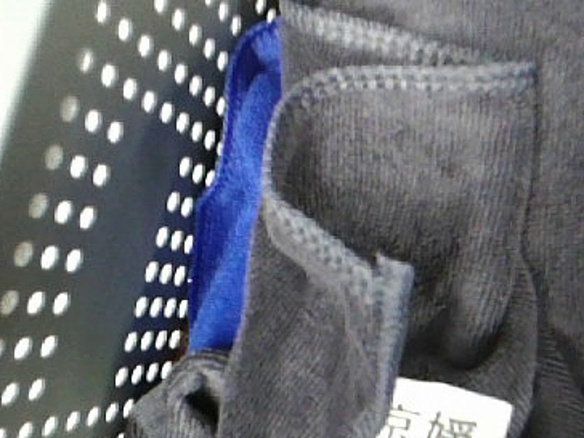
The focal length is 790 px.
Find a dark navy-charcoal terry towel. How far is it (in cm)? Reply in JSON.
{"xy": [440, 249], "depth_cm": 18.1}
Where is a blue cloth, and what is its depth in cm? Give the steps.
Pixel: (227, 219)
Edge pixels: (202, 351), (261, 21)
Size in the image = √((261 - 202)² + (351 - 21)²) = 335 px
Actual size ≈ 9.2 cm
Distance from the camera = focal length · actual size / size in the image = 790 · 9.2 / 335 = 21.7 cm
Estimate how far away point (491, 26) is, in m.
0.185
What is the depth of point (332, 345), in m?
0.164
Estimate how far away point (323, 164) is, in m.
0.179
